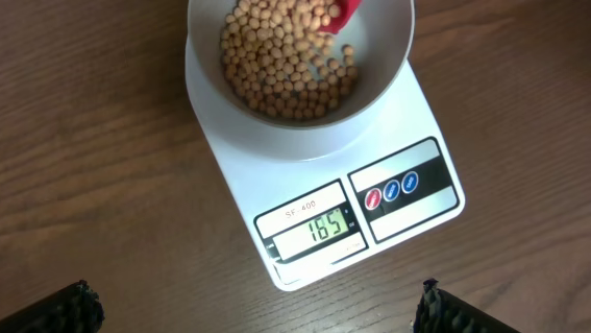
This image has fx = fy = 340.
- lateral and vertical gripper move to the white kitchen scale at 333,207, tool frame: Right 52 mm; down 46 mm.
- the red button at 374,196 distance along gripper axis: 143 mm.
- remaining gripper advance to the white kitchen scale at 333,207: 140 mm.
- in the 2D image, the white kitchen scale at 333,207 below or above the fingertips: Above.
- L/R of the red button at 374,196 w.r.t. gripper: Right.
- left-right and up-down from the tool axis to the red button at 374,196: Right 82 mm; down 39 mm.
